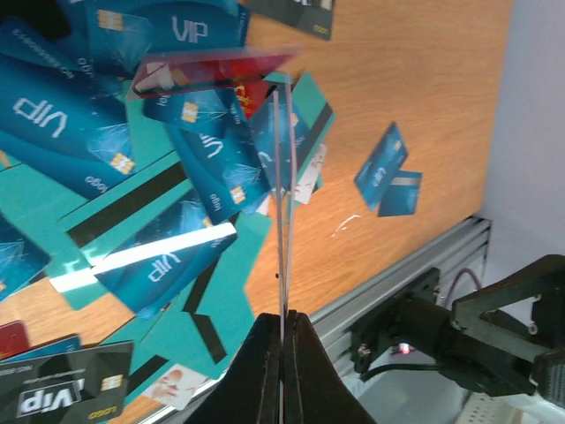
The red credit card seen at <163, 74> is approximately 21 millimetres in width.
